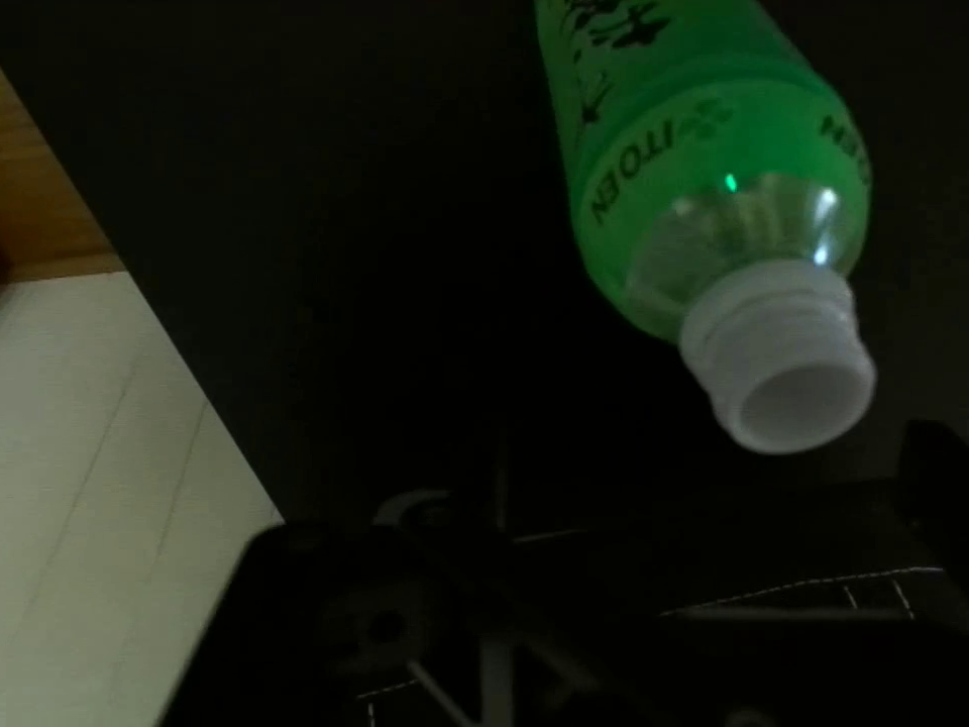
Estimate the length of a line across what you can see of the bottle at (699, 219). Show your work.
Real size: about 6.5 cm
Edges: (578, 242), (868, 188)
Apparent size = sqrt((868 - 578)^2 + (242 - 188)^2) = 295 px
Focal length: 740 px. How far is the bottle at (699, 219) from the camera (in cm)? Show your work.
Depth = focal length * real size / apparent size = 740 * 6.5 / 295 = 16.3 cm
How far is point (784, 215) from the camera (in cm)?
14.7
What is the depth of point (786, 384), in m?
0.12
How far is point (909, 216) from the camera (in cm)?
34.4
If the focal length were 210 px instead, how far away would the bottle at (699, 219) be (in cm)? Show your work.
Depth = focal length * real size / apparent size = 210 * 6.5 / 295 = 4.6 cm
